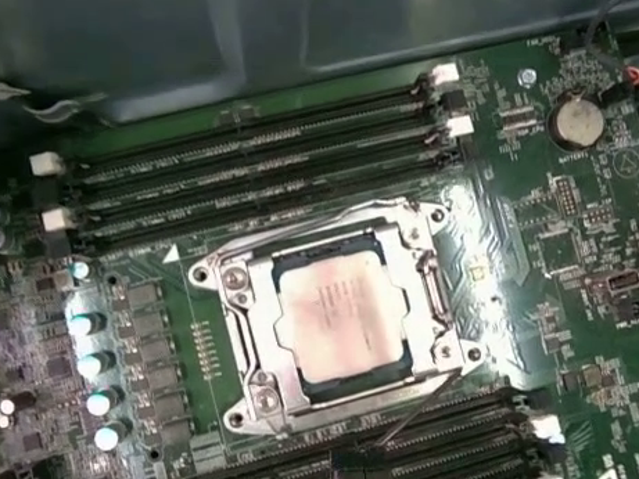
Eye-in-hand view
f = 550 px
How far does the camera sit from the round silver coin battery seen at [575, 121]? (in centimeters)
21.9

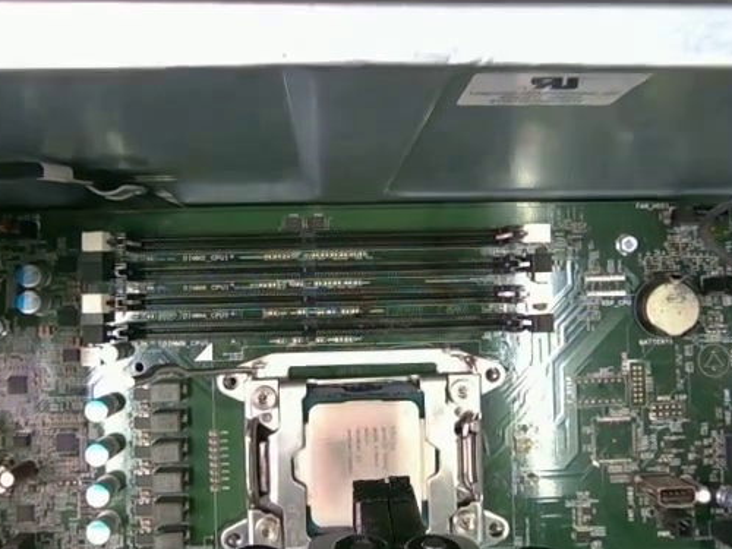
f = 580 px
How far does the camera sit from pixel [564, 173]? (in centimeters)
17.7

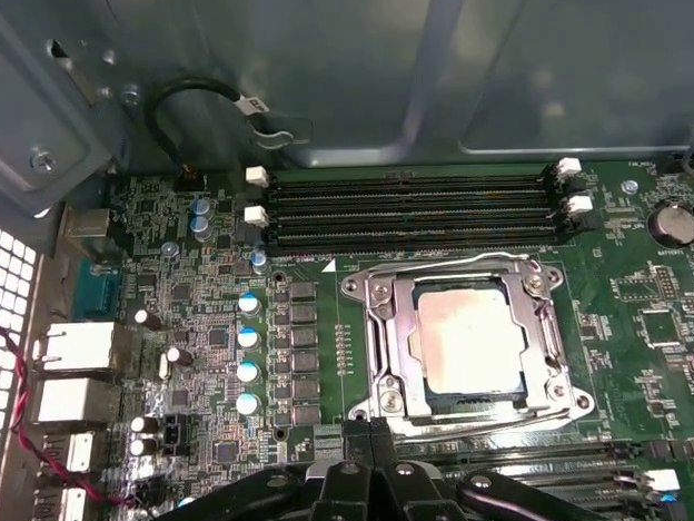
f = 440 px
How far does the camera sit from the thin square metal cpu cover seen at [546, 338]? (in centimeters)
18.9

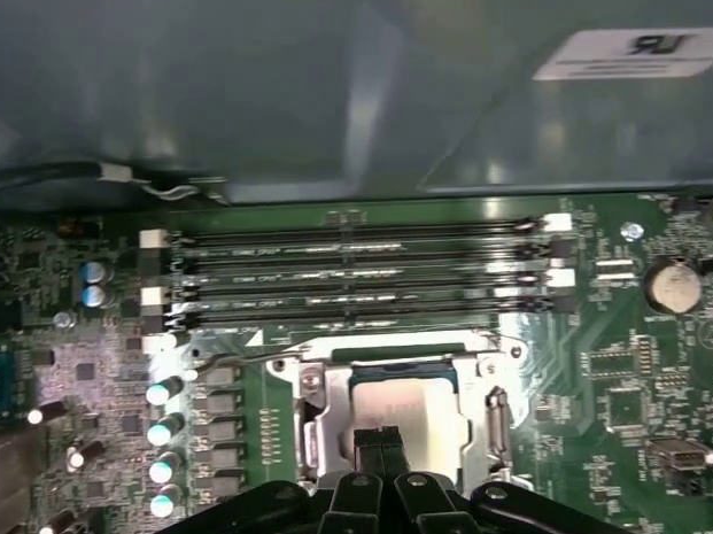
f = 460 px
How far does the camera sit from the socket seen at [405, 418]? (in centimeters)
17.2

